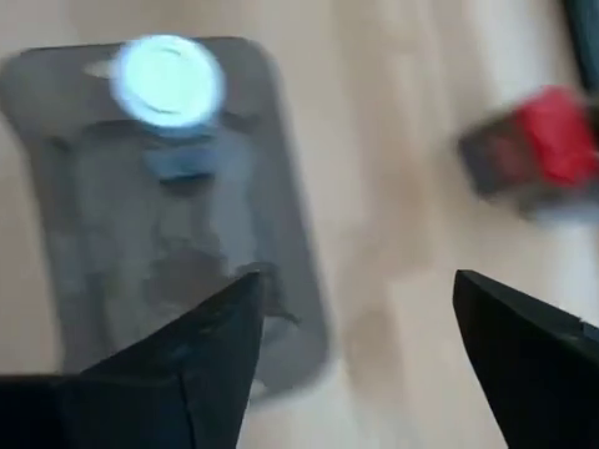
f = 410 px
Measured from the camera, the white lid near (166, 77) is 18.3cm away.
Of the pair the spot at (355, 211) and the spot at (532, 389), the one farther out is the spot at (355, 211).
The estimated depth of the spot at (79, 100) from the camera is 24.2cm.
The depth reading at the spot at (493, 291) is 8.7cm.
